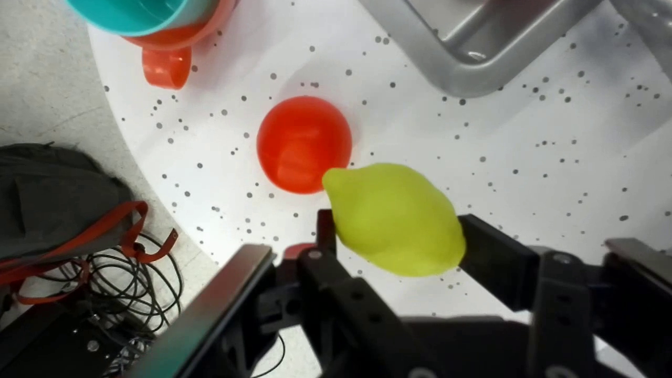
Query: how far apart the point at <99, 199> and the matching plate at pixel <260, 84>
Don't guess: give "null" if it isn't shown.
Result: null
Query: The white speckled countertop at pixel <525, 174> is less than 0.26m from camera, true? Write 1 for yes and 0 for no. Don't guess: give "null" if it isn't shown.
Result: 1
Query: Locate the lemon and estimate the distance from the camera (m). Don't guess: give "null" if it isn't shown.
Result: <393, 217>, 0.14m
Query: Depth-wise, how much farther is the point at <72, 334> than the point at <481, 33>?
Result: Seen from the camera, the point at <72, 334> lies further off than the point at <481, 33> by about 0.64m.
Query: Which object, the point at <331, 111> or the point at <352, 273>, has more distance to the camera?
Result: Between the point at <331, 111> and the point at <352, 273>, the greater distance from the camera belongs to the point at <352, 273>.
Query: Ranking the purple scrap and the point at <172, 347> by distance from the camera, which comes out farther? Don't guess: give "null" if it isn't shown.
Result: null
